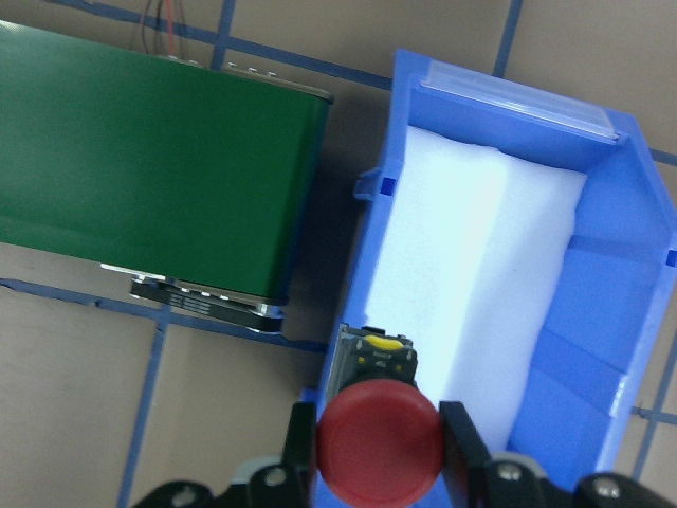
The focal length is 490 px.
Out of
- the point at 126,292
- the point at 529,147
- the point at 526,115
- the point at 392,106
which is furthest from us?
the point at 126,292

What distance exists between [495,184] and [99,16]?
1.154 feet

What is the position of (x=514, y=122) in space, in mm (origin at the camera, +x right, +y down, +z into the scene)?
(132, -100, 374)

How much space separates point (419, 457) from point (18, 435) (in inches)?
17.01

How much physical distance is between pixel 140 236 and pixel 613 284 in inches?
13.49

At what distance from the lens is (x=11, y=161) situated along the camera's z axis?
0.34m

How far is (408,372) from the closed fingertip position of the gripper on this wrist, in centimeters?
2.6

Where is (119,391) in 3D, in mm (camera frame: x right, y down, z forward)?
(-196, 121, 434)

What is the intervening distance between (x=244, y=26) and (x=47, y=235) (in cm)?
22.5

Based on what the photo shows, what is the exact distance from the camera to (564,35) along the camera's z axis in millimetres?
431

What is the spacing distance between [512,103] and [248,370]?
0.31 metres

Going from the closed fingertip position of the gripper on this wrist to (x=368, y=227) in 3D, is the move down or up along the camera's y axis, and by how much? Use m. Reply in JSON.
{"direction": "up", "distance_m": 0.074}

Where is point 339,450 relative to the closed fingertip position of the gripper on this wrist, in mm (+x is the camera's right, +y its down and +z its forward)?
(-12, 0, -16)

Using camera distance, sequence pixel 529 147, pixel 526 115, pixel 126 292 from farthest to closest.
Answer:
pixel 126 292 > pixel 529 147 > pixel 526 115

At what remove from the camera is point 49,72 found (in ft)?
1.10

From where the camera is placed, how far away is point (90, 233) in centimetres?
34.7

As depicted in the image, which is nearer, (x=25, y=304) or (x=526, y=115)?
(x=526, y=115)

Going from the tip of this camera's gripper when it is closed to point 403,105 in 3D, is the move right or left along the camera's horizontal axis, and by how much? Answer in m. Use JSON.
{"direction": "right", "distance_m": 0.030}

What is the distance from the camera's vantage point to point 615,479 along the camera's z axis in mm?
103

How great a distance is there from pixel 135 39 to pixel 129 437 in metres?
0.34

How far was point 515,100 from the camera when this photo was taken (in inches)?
14.62

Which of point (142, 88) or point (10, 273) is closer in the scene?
point (142, 88)

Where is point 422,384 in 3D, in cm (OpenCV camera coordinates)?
(7.0, 11.2, 42.1)

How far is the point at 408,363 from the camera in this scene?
0.583 ft

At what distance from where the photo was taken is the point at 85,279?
42.1 centimetres

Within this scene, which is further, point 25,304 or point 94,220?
point 25,304

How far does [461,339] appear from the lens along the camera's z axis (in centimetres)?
42.1
